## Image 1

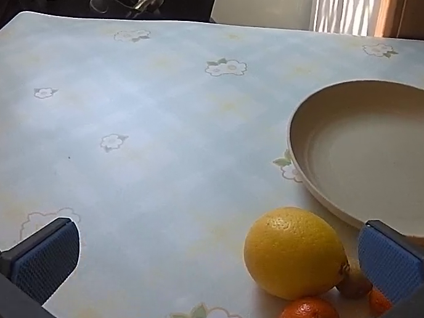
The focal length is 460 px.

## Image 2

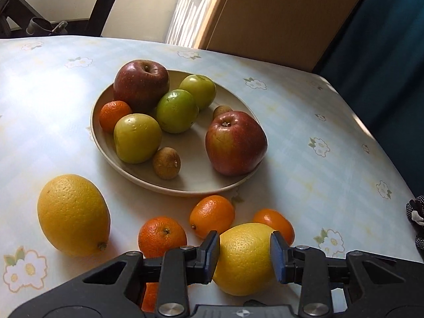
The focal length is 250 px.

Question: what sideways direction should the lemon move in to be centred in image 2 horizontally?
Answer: right

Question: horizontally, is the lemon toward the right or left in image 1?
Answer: right

